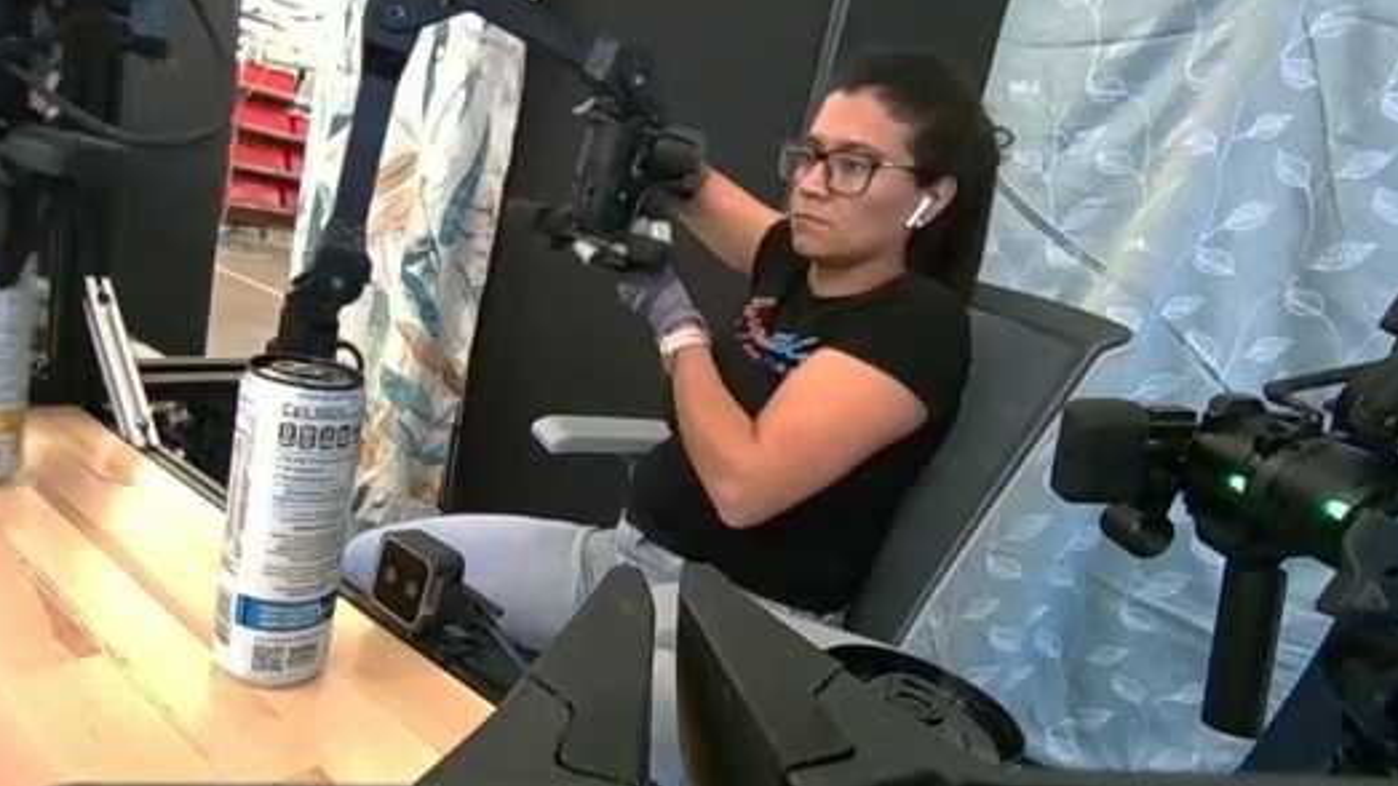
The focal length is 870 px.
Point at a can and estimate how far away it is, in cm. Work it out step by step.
Location: (300, 397)
Endpoints: (270, 686), (306, 359)
Size in the image = √((306 − 270)² + (686 − 359)²) = 329 px
Actual size ≈ 16.3 cm
Depth = focal length × actual size ÷ size in the image = 870 × 16.3 ÷ 329 = 43.1 cm
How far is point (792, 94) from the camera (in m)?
1.231
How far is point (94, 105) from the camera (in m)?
0.636
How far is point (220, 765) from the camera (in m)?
0.372
